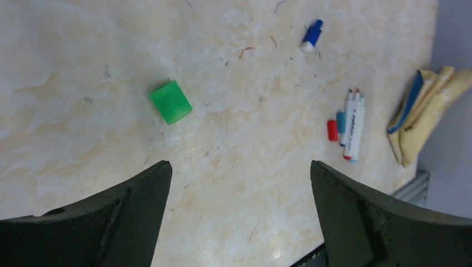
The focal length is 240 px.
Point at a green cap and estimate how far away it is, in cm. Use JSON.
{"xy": [169, 100], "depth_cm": 20.2}
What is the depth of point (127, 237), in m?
0.091
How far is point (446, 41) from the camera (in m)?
0.509
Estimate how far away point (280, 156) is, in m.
0.308
